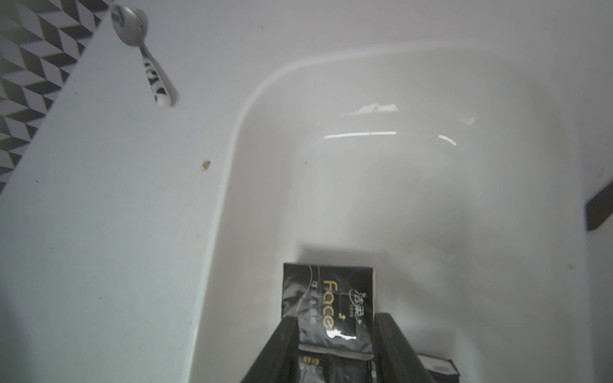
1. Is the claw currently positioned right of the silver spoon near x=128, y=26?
yes
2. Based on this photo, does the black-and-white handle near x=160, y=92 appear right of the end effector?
no
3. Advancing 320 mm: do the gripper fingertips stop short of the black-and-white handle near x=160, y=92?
no
